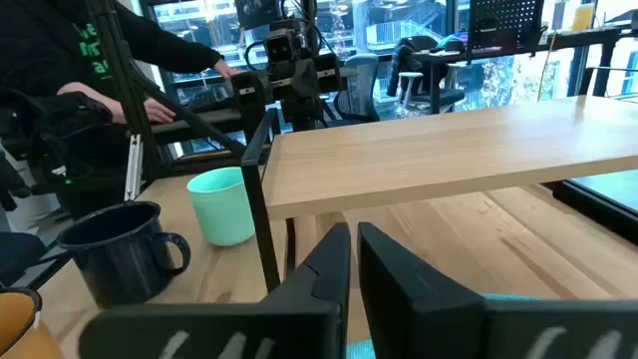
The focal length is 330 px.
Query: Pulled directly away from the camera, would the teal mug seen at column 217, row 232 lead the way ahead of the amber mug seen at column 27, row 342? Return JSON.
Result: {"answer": "yes"}
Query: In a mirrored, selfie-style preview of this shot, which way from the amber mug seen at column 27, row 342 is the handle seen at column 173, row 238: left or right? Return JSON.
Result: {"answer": "left"}
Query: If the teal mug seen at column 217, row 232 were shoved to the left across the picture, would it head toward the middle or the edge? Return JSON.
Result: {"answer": "the edge"}
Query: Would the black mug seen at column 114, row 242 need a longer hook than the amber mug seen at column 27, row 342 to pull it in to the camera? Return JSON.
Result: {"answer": "yes"}
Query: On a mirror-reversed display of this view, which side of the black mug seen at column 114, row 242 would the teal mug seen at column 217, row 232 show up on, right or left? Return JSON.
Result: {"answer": "left"}
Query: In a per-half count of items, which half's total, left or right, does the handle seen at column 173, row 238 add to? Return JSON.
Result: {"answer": "left"}
